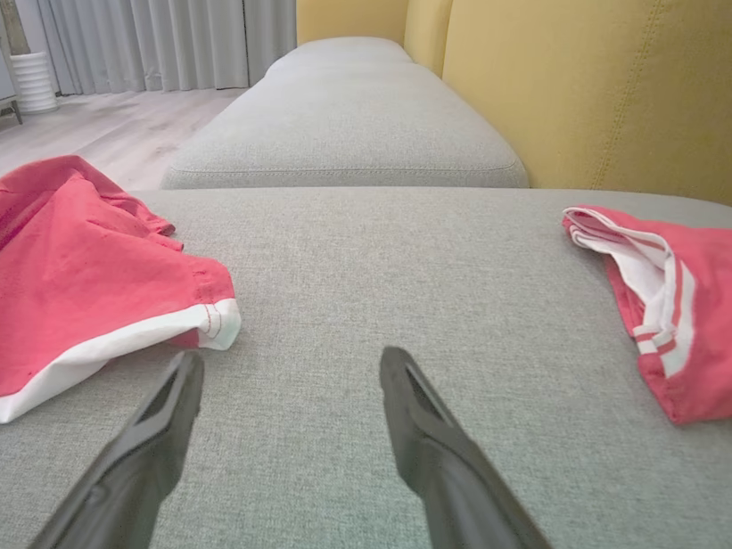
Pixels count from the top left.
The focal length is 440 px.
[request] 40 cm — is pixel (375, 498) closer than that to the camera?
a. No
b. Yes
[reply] b. Yes
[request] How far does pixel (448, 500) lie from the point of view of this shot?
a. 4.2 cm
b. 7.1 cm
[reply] b. 7.1 cm
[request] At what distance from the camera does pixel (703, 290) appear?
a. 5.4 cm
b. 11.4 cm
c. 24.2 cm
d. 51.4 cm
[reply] c. 24.2 cm
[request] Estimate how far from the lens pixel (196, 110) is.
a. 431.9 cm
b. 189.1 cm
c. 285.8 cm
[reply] c. 285.8 cm
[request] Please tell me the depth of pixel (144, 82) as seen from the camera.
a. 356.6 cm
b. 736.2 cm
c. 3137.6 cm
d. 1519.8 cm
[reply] a. 356.6 cm
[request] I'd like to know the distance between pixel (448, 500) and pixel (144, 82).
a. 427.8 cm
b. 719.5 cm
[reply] a. 427.8 cm
